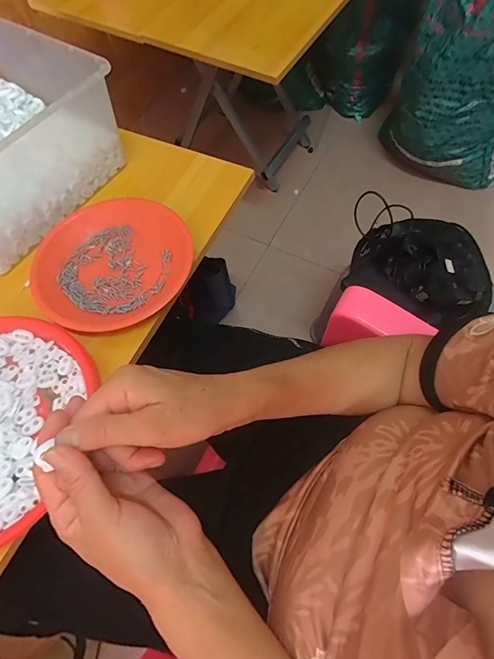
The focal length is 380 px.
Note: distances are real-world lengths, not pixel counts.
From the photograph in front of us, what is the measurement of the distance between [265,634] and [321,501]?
101 mm

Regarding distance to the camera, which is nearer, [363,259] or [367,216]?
[367,216]

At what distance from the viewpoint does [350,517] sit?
0.30 metres

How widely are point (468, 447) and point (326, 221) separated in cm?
97.6

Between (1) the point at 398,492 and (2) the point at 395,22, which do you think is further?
(2) the point at 395,22

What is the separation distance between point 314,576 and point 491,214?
1.10 metres

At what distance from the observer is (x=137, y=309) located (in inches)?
19.01

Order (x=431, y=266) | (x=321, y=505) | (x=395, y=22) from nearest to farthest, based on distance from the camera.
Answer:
(x=321, y=505) → (x=431, y=266) → (x=395, y=22)

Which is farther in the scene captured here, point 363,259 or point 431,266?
point 363,259

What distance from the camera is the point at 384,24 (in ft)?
3.17

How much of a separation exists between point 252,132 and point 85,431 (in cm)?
125.8

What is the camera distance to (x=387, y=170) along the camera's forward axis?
1.13m

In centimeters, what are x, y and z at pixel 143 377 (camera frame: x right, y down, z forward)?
(-7.1, 3.3, 28.1)

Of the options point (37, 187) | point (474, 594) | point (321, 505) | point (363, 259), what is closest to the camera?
point (474, 594)

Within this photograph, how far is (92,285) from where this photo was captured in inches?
19.82

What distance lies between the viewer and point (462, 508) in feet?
0.71

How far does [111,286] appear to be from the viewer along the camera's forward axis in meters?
0.50

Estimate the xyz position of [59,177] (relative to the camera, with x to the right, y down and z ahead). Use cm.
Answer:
(-24.3, -20.2, 52.4)

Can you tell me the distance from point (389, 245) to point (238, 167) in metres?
0.30

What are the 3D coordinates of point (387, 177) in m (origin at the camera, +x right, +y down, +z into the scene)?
(0.447, -0.482, 1.143)

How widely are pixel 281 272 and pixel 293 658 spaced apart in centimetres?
85.9

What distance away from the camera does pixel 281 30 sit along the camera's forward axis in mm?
1094

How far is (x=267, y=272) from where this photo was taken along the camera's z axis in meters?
1.06
